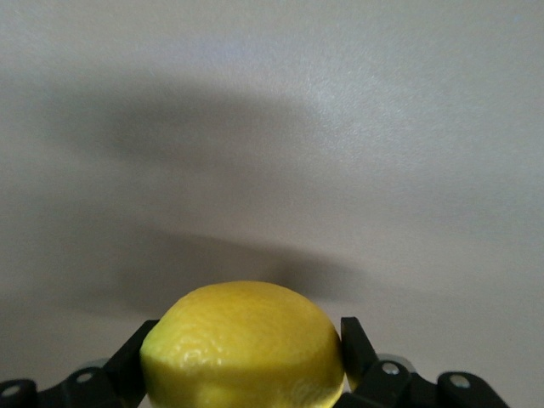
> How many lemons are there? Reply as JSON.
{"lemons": 1}
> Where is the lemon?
The lemon is between the two black gripper fingers.
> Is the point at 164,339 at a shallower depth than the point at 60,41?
Yes.
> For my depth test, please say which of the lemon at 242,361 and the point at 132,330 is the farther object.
point at 132,330
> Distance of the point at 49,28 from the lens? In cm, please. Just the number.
15.2
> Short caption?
Yellow lemon between black gripper fingers
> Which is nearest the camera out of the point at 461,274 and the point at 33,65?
point at 33,65
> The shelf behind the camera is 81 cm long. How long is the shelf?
81 cm
